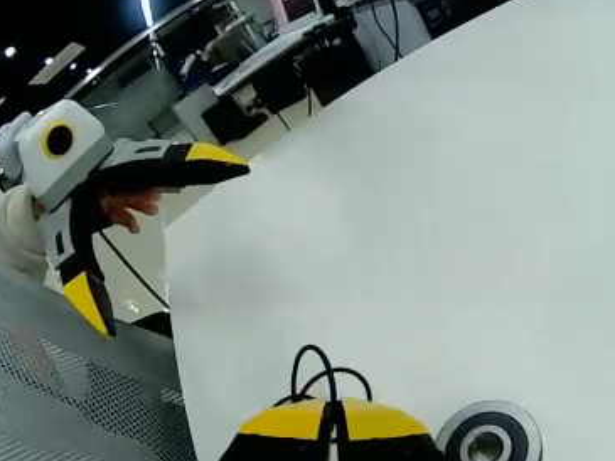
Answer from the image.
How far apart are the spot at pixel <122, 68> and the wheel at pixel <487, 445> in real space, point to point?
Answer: 555.0 cm
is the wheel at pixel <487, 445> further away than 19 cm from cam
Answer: Nope
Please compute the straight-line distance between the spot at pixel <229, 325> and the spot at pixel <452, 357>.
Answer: 16.9 cm
